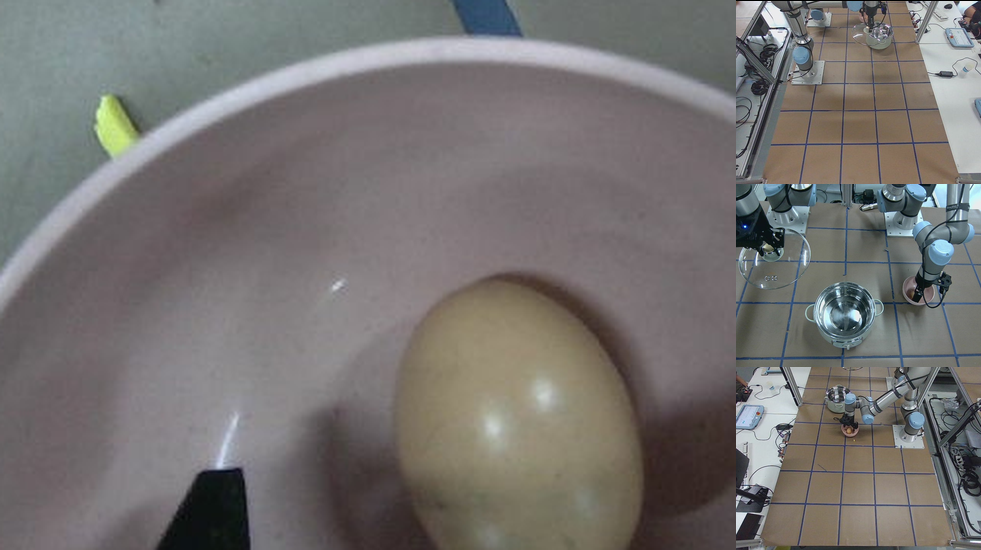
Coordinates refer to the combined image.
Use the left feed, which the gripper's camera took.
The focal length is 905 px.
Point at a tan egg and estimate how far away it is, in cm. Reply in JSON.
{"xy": [517, 441], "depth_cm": 15.4}
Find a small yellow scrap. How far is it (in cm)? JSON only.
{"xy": [110, 125], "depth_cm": 18.2}
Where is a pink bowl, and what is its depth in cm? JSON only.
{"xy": [167, 279], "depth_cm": 15.5}
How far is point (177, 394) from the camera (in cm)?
16.9
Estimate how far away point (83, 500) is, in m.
0.152
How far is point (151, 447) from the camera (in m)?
0.166
